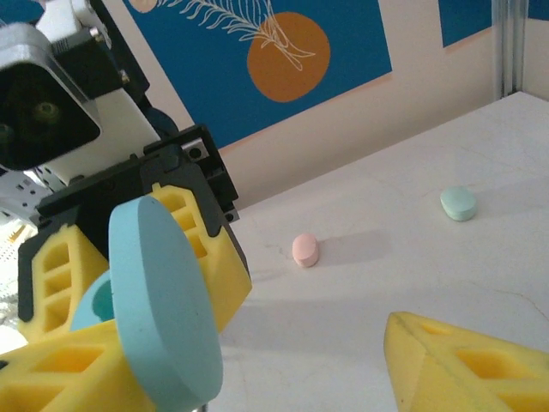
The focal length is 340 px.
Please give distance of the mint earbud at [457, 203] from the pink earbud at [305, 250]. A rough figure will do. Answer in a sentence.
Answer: They're about 24cm apart.
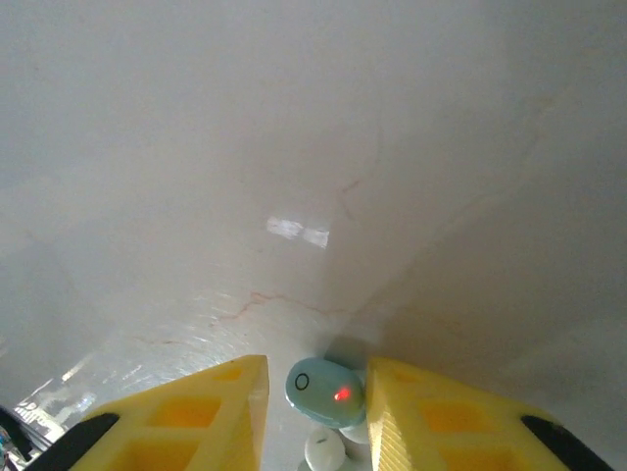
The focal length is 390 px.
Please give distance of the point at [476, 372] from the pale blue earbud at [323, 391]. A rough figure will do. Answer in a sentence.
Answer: They're about 4cm apart.
